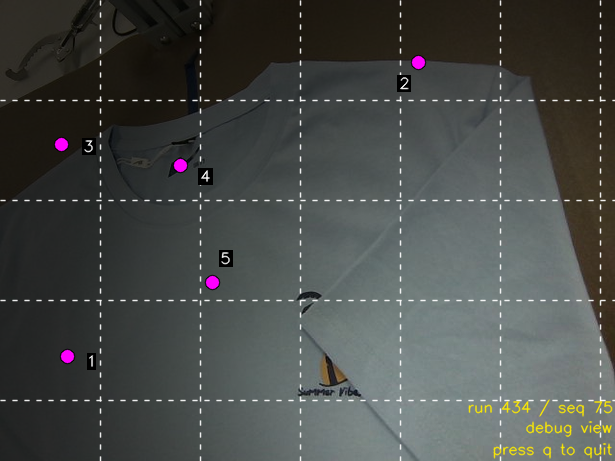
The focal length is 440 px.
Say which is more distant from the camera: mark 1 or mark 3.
mark 3
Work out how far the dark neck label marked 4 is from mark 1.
approx. 17.5 cm
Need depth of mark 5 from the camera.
approx. 31.7 cm
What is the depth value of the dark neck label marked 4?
approx. 36.2 cm
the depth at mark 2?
approx. 30.4 cm
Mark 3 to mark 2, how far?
approx. 34.0 cm
